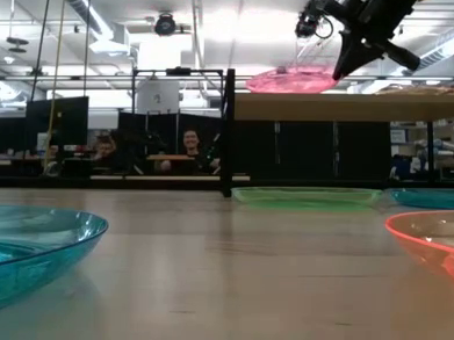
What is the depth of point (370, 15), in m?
0.571
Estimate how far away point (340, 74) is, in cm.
61.8
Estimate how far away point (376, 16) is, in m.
0.567
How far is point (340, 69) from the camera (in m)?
0.610
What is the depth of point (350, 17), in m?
0.586
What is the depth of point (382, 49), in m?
0.599
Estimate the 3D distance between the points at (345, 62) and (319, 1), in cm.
10.2
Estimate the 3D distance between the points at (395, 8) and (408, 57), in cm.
7.8
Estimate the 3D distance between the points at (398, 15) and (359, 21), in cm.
5.4
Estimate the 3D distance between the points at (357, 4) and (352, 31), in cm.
7.4
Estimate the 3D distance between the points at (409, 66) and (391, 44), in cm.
4.4
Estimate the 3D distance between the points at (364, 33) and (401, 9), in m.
0.058
